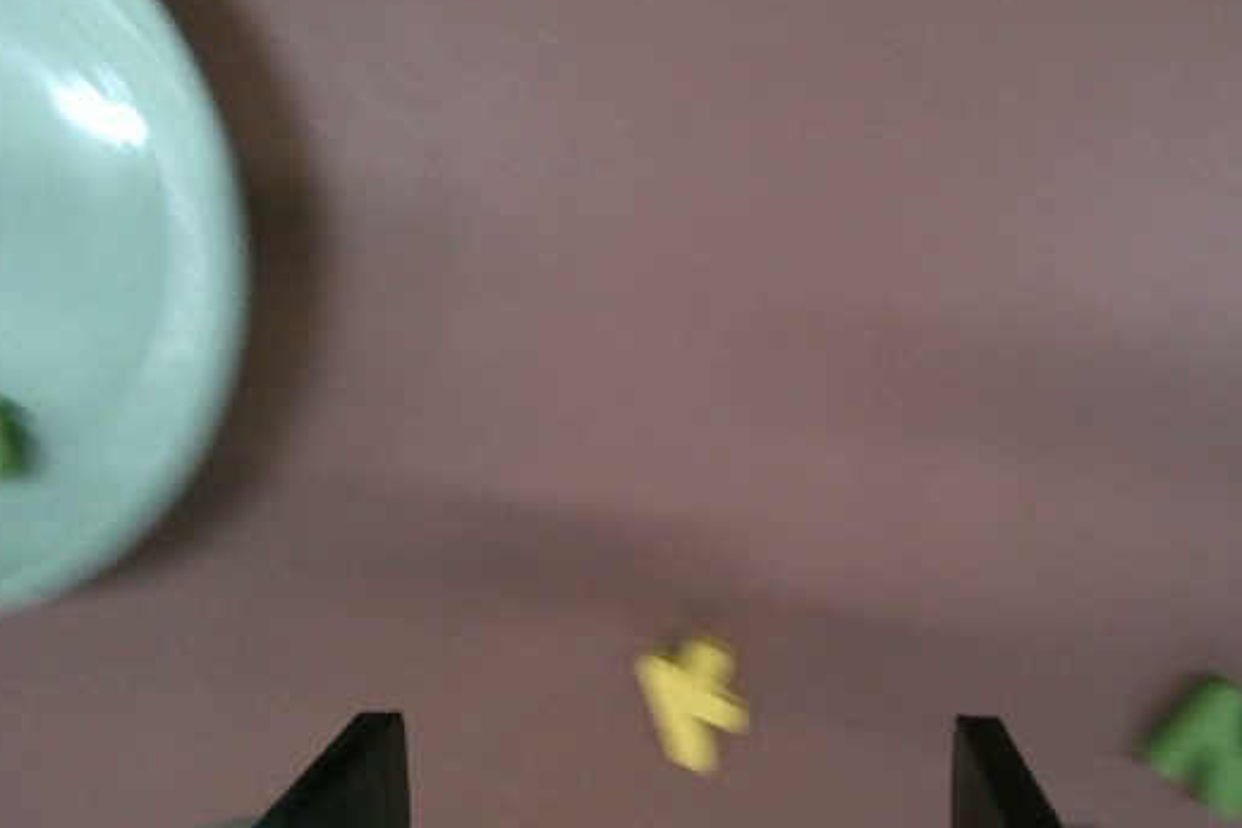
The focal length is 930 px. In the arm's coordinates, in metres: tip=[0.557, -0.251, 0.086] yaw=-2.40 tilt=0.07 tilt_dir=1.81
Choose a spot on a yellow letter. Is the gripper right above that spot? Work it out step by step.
Yellow letter: at (692, 697)
Spot straight below the gripper: (712, 591)
Offset right in the image ≈ -0.005 m
Offset up in the image ≈ -0.028 m
Image right, in the arm's axes = (cos(yaw), sin(yaw)) = (cos(-2.40), sin(-2.40)) = (-0.737, -0.675)
Image up, in the arm's axes = (-sin(yaw), cos(yaw)) = (0.675, -0.737)
Move = offset right * image right + offset up * image up = -0.005 * (-0.737, -0.675) + (-0.028) * (0.675, -0.737) = (-0.015, 0.024) m
New position = tip + move = (0.557, -0.251) + (-0.015, 0.024) = (0.542, -0.227) m
Distance to move = sqrt((-0.015)^2 + 0.024^2) = 0.028 m
Lined up (within 0.02 m)? 0.028 >= 0.02, so no
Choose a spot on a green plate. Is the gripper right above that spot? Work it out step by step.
Green plate: at (82, 192)
Spot straight below the gripper: (712, 591)
Offset right in the image ≈ -0.160 m
Offset up in the image ≈ 0.110 m
Image right, in the arm's axes = (cos(yaw), sin(yaw)) = (cos(-2.40), sin(-2.40)) = (-0.737, -0.675)
Image up, in the arm's axes = (-sin(yaw), cos(yaw)) = (0.675, -0.737)
Move = offset right * image right + offset up * image up = -0.160 * (-0.737, -0.675) + 0.110 * (0.675, -0.737) = (0.192, 0.027) m
New position = tip + move = (0.557, -0.251) + (0.192, 0.027) = (0.749, -0.224) m
Distance to move = sqrt(0.192^2 + 0.027^2) = 0.194 m
Lined up (within 0.02 m)? 0.194 >= 0.02, so no
